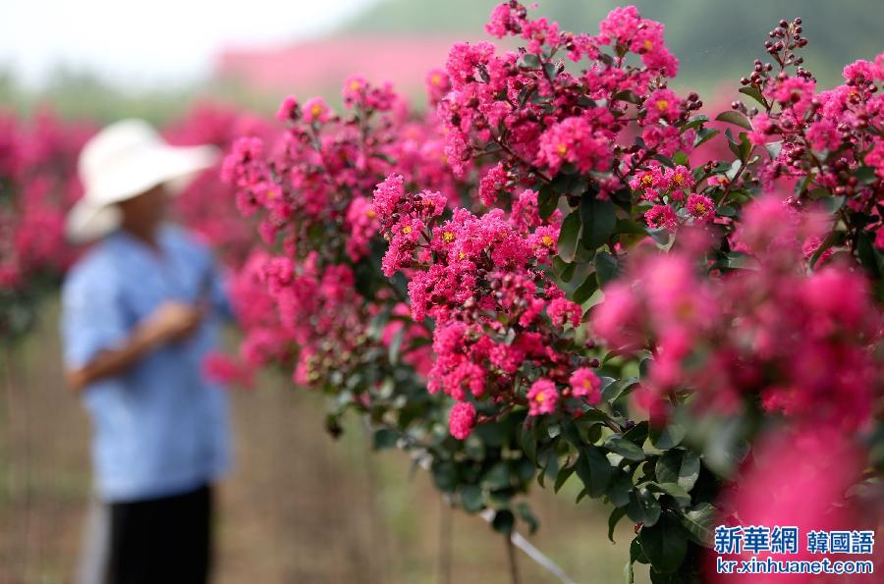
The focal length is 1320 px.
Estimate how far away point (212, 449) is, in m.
2.791
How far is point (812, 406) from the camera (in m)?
1.333
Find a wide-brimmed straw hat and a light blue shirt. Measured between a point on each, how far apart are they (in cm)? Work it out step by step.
Wide-brimmed straw hat: pixel (129, 173), depth ~ 282.9 cm
Light blue shirt: pixel (161, 385), depth ~ 270.8 cm
Gap across the image ~ 45.6 cm
Depth gap = 282.9 - 270.8 = 12.1 cm
Straight-line distance = sqrt(gap across the image**2 + depth gap**2) = sqrt(45.6**2 + 12.1**2) = 47.2 cm
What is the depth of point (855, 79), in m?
1.556
